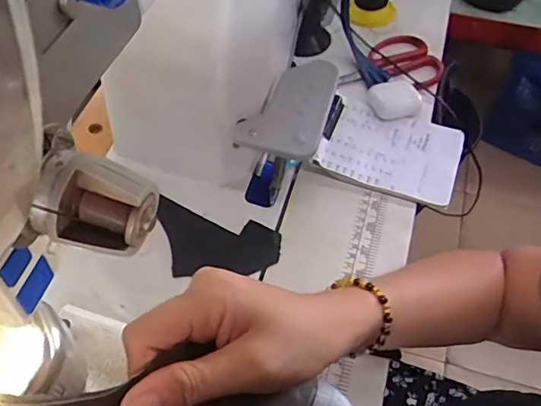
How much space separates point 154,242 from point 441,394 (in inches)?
14.76

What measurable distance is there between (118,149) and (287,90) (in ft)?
0.576

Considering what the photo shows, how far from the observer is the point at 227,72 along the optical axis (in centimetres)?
38.0

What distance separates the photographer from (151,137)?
1.515ft

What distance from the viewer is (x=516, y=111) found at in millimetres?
1568

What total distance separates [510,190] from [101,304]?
5.454 ft

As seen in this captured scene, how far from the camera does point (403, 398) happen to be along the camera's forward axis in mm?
577

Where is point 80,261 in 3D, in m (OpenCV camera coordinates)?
(-0.161, 0.050, 0.437)

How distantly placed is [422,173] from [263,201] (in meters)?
0.161

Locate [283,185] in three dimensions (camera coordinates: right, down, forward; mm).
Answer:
(12, -17, 497)

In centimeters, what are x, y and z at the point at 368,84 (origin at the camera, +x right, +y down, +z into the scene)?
(11.5, -14.0, 60.5)

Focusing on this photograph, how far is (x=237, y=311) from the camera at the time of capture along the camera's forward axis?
0.746 feet

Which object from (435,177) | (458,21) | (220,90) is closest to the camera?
(220,90)

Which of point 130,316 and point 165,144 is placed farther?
point 165,144

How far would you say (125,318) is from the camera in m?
0.419

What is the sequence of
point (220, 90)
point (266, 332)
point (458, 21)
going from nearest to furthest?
point (266, 332) → point (220, 90) → point (458, 21)

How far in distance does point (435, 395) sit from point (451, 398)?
1.9 centimetres

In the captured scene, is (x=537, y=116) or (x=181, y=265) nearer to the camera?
(x=181, y=265)

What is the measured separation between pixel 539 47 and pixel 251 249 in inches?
26.33

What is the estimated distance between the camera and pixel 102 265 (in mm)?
438

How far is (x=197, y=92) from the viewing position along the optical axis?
392 mm

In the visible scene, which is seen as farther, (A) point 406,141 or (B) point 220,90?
(A) point 406,141

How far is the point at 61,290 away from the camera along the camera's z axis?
424 millimetres
